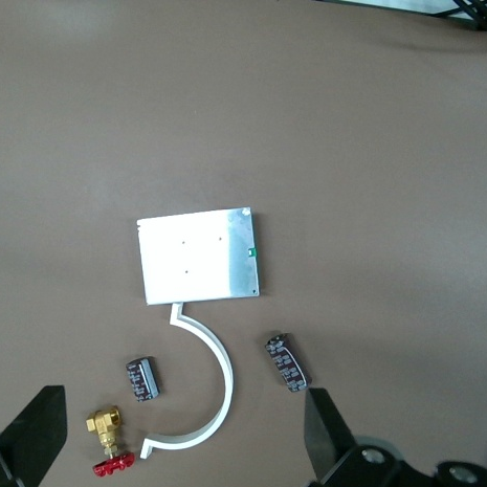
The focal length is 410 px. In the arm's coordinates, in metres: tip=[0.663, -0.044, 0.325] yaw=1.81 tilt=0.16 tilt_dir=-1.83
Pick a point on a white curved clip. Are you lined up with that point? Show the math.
White curved clip: pixel (167, 442)
Spot straight below the gripper: (241, 303)
Offset right in the picture ≈ -0.092 m
Offset up in the picture ≈ -0.168 m
Picture right, in the arm's axes = (cos(yaw), sin(yaw)) = (cos(1.81), sin(1.81)) = (-0.237, 0.972)
Picture up, in the arm's axes = (-sin(yaw), cos(yaw)) = (-0.972, -0.237)
Move = offset right × picture right + offset up × picture up = -0.092 × (-0.237, 0.972) + (-0.168) × (-0.972, -0.237) = (0.185, -0.050) m
Target = tip + move = (0.663, -0.044) + (0.185, -0.050) = (0.848, -0.094) m
Distance to move = √(0.185² + (-0.050)²) = 0.192 m
Lined up (within 0.02 m)? 0.192 ≥ 0.02, so no
